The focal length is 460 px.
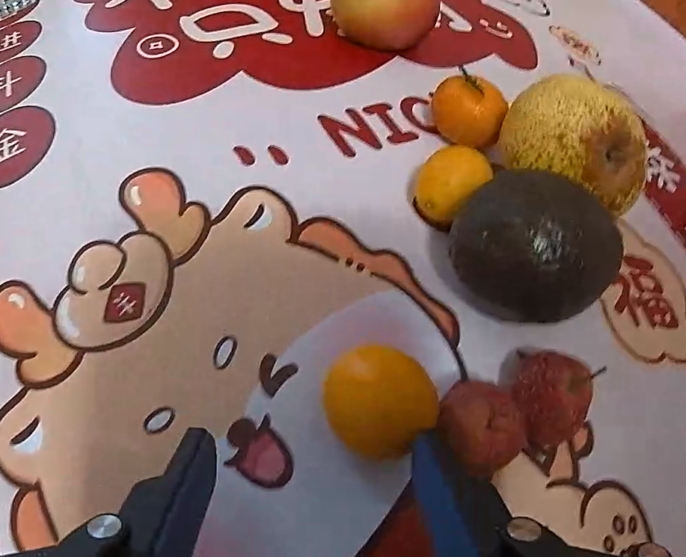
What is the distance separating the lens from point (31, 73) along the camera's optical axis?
0.702ft

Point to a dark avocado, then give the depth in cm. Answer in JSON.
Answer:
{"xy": [536, 247], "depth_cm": 13.7}

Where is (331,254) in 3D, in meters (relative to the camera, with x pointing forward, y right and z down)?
(0.176, -0.004, -0.009)

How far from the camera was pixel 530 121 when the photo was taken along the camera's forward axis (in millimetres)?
170

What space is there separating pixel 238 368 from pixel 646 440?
0.172 m

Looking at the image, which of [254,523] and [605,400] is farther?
[605,400]

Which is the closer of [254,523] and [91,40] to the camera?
[254,523]

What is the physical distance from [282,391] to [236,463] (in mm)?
28

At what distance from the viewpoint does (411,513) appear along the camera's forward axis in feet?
0.432

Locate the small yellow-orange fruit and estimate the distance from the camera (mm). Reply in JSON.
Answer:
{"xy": [378, 401], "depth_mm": 115}

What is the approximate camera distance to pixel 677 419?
16.6cm

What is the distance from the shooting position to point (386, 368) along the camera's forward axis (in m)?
0.120

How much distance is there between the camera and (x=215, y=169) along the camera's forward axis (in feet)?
0.621

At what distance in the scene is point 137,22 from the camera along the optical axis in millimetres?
249

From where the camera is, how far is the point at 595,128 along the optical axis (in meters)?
0.157

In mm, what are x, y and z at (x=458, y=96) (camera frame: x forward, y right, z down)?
(201, 55, -86)

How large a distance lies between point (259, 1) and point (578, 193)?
251mm

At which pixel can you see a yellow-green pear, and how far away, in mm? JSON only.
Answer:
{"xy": [573, 139], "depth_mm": 159}

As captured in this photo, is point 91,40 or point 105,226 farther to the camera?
point 91,40

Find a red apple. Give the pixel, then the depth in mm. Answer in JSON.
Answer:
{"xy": [386, 1], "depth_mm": 224}

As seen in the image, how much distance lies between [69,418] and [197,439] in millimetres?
62
